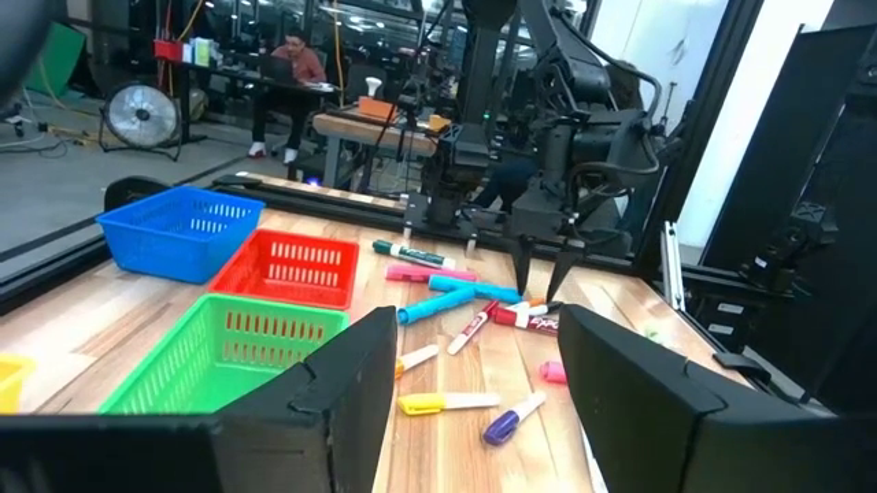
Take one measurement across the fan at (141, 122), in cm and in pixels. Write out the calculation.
Physical size: about 49.7 cm
Edges: (138, 149), (146, 85)
Size in pixels = sqrt((146 - 138)^2 + (149 - 85)^2) = 64 px
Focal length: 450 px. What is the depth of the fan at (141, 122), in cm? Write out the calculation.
Depth = focal length * physical size / size in pixels = 450 * 49.7 / 64 = 349.5 cm
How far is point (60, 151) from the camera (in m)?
3.38
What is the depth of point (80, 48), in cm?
367.2
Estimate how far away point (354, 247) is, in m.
0.50
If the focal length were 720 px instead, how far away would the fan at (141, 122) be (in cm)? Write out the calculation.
Depth = focal length * physical size / size in pixels = 720 * 49.7 / 64 = 559.1 cm
